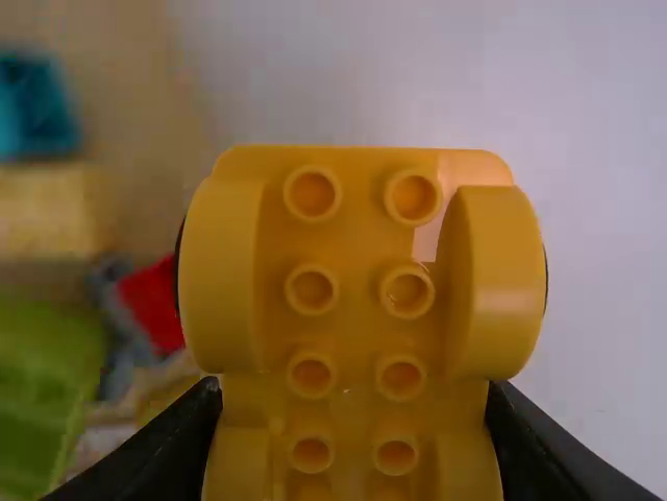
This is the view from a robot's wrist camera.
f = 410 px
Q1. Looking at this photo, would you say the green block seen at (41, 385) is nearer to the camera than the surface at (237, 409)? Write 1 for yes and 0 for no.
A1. 0

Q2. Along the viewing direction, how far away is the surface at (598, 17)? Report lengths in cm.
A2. Roughly 13.9 cm.

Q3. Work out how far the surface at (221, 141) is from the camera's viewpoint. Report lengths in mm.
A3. 154 mm, roughly.

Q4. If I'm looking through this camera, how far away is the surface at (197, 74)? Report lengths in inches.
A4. The depth is 5.8 in.

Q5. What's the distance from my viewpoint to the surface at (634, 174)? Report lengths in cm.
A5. I'd say 15.5 cm.

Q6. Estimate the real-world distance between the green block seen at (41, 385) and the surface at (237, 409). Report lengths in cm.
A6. Roughly 11.2 cm.

